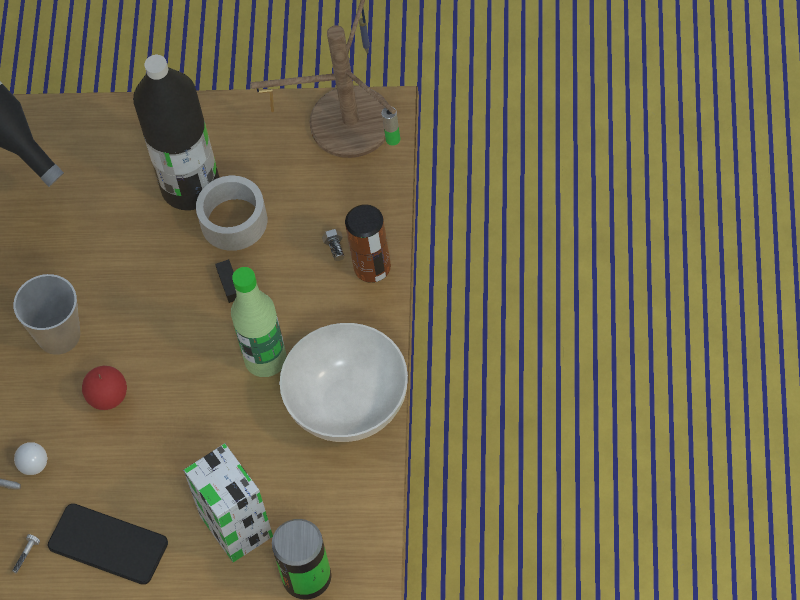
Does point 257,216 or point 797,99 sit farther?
point 797,99

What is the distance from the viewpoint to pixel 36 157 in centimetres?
360.5

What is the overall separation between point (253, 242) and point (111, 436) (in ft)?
1.17

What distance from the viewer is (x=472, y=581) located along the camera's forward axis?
4.02m

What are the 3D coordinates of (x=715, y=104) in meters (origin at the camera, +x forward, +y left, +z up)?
(4.418, -0.549, 0.340)

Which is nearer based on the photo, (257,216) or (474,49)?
(257,216)

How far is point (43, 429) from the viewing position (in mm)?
3529

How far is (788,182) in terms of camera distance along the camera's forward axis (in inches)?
170.46

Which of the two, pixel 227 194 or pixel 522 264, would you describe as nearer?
pixel 227 194

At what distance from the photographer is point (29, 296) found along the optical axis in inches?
139.83

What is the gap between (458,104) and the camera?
4460mm

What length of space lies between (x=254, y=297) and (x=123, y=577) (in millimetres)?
416

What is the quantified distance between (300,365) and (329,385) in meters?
0.05

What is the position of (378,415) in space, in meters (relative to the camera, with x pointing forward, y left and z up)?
(3.489, 0.030, -0.159)

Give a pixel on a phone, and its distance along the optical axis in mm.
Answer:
(108, 543), 3428 mm

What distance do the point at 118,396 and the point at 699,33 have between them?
1479mm

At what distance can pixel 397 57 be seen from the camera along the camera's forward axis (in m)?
4.52

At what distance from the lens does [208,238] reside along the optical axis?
3.64 meters
